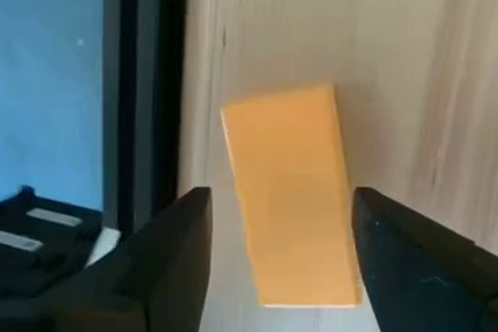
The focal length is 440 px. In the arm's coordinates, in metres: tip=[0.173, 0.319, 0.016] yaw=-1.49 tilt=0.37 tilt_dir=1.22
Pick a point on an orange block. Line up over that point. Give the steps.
Orange block: at (286, 196)
Spot straight below the gripper: (296, 192)
Offset right in the picture ≈ -0.003 m
Offset up in the picture ≈ -0.002 m
Picture right, in the arm's axes = (cos(yaw), sin(yaw)) = (cos(-1.49), sin(-1.49)) = (0.081, -0.997)
Picture up, in the arm's axes = (-sin(yaw), cos(yaw)) = (0.997, 0.081)
Move = offset right × picture right + offset up × picture up = -0.003 × (0.081, -0.997) + (-0.002) × (0.997, 0.081) = (-0.002, 0.003) m
New position = tip + move = (0.173, 0.319) + (-0.002, 0.003) = (0.171, 0.322) m
Distance to move = √((-0.002)² + 0.003²) = 0.004 m
Lined up before moving (within 0.02 m)? 0.004 < 0.02, so yes
